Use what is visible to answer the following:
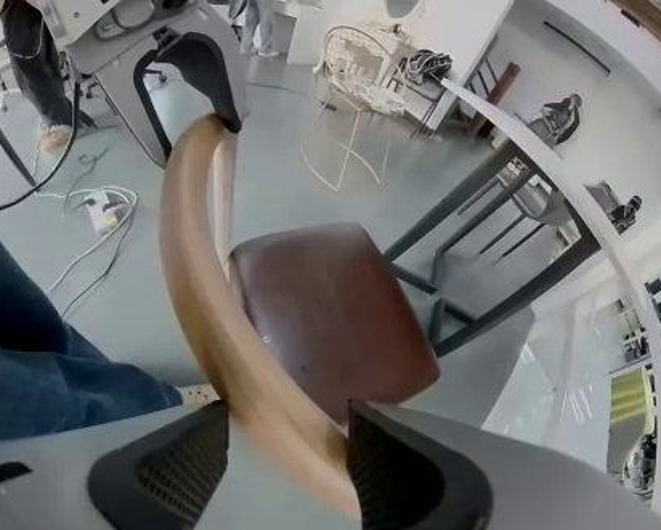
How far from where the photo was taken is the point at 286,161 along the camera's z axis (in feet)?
4.344

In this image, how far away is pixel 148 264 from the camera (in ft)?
2.380

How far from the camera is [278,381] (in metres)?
0.100

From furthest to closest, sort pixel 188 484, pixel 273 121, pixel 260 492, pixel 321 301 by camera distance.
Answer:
1. pixel 273 121
2. pixel 260 492
3. pixel 321 301
4. pixel 188 484

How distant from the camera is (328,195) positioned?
4.195 feet

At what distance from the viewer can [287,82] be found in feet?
6.854

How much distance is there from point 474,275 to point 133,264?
1713 millimetres

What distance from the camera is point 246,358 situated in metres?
0.097

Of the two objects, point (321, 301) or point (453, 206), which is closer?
point (321, 301)

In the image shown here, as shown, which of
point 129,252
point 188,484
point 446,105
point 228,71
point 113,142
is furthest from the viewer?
point 446,105

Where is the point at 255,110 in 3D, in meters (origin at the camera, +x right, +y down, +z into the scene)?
(-0.514, -1.164, 1.574)

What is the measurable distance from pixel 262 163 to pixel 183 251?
130.2 cm

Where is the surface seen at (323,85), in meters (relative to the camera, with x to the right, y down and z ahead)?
(-0.017, -1.931, 2.306)

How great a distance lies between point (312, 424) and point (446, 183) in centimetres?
221.3

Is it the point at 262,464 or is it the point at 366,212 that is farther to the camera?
the point at 366,212

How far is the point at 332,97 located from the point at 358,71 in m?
0.630

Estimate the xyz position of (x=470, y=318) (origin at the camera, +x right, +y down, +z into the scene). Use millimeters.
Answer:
(666, 242, 1069)

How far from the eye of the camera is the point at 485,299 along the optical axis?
1304 mm

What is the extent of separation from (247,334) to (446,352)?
90.5 cm

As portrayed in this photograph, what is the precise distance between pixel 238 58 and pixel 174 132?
1.453 m

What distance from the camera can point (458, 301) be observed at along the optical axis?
120.1 cm

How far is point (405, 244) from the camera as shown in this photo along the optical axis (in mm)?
962

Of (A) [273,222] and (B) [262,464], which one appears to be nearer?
(B) [262,464]
